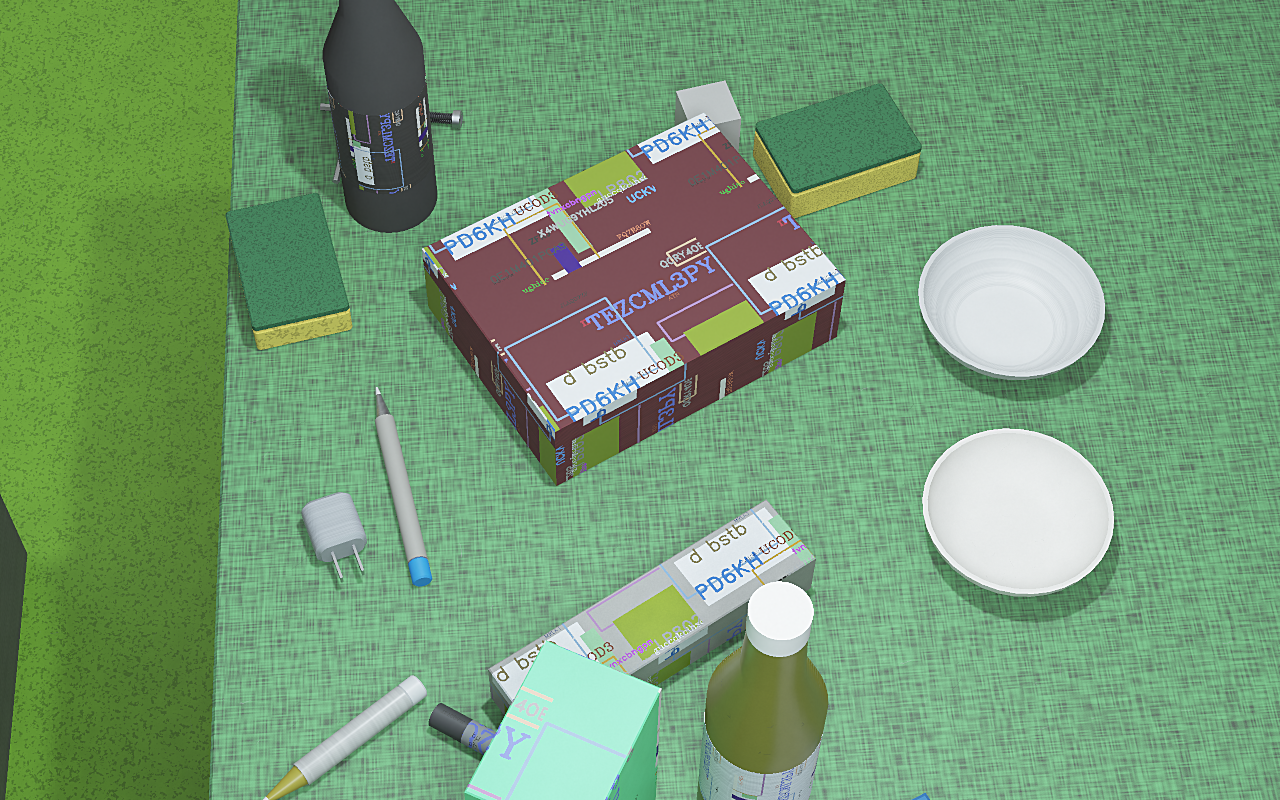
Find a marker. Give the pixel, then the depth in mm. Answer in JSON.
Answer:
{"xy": [402, 494], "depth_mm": 1276}

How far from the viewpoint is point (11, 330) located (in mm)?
2348

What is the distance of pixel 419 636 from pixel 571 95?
414 millimetres

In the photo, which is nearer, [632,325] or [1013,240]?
[632,325]

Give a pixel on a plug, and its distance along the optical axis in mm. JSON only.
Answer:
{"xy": [334, 528], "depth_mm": 1251}

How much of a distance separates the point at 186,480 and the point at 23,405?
0.20 m

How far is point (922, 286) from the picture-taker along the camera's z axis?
133.9cm

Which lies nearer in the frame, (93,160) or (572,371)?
(572,371)

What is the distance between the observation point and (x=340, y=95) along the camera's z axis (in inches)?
50.95

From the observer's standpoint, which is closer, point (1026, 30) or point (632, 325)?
point (632, 325)

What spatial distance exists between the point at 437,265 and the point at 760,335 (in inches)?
7.81

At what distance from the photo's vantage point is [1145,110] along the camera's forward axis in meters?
1.46

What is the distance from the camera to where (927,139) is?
1445 millimetres

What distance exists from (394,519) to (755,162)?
351 millimetres

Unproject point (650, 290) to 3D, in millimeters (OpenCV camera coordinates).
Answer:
(6, -65, 1297)

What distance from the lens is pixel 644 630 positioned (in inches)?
47.29

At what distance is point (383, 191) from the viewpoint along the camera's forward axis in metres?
1.36

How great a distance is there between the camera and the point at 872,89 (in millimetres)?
1425

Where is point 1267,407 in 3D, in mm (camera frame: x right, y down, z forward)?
(385, 5, 1333)
